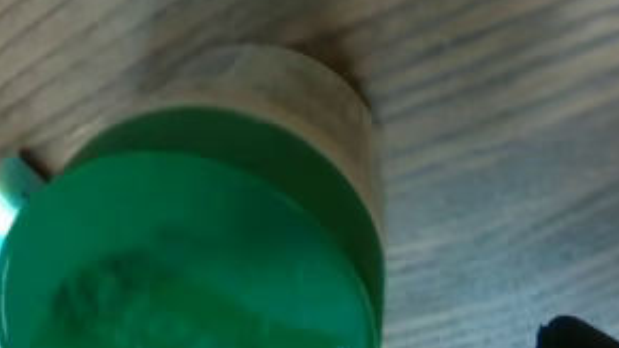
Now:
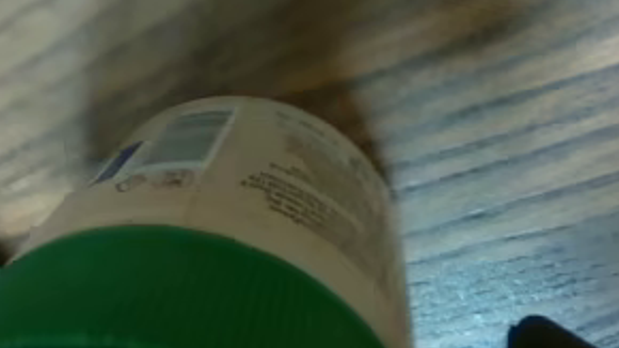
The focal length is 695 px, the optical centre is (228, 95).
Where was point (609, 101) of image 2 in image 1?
[543, 35]
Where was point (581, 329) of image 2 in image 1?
[538, 226]
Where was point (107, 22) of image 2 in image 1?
out of view
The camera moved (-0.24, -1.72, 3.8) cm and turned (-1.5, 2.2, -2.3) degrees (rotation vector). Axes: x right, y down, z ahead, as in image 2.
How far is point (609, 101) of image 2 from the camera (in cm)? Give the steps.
In image 1: (543, 35)
Lens distortion: small
Without the rotation = (543, 35) rotated by (1.5, -2.2, 2.3) degrees = (515, 30)
Disparity in x = 515 - 609 = -94 px
Pixels from centre = 515 - 228 = 287 px
Depth = (focal length * move right - pixels from centre * move ahead) / disparity = (695 * (-0.24) - 287 * 3.8) / (-94) = (-166.8 - 1090.6) / (-94) = -1257.4 / (-94) = 13.4 cm
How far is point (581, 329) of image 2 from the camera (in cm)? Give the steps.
In image 1: (538, 226)
Lens distortion: small
Without the rotation = (538, 226) rotated by (1.5, -2.2, 2.3) degrees = (500, 217)
Disparity in y = 217 - 329 = -112 px
Pixels from centre = 217 - 95 = 122 px
Depth = (focal length * move down - pixels from centre * move ahead) / disparity = (695 * (-1.72) - 122 * 3.8) / (-112) = (-1195.4 - 463.6) / (-112) = -1659 / (-112) = 14.8 cm
